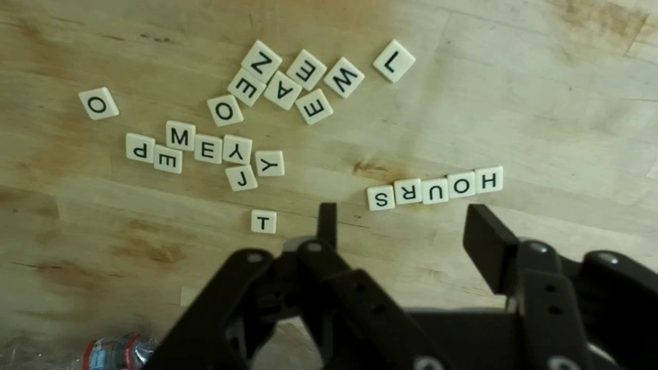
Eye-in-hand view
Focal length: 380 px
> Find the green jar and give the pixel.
No green jar in this image.
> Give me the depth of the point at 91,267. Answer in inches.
~12.5 in.
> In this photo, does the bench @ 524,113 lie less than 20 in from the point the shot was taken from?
Yes.
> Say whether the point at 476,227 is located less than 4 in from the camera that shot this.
No.
